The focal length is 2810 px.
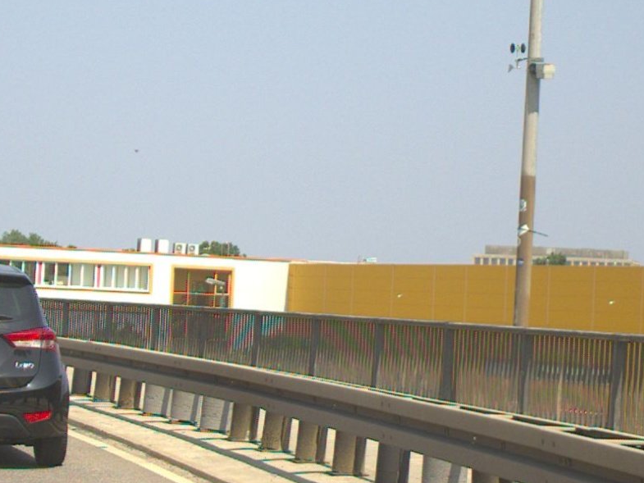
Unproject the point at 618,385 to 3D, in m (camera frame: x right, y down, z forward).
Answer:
(2.42, 1.17, 23.08)

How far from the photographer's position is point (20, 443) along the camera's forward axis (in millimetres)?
21499

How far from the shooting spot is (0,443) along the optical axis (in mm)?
21320

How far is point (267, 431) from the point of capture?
23.5 m

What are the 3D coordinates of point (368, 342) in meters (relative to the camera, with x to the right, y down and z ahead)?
(0.52, 1.11, 31.17)

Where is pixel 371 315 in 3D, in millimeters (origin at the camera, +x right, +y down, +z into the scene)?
(545, 807, 31027)

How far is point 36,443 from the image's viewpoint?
20947 mm

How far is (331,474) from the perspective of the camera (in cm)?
1965

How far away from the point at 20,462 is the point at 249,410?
3959 mm

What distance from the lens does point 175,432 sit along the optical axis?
81.2 ft

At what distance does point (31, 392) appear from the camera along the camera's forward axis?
2070 centimetres

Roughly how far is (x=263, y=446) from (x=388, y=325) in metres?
7.72

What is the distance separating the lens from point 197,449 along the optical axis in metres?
22.7

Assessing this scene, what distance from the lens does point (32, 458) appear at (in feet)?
72.9
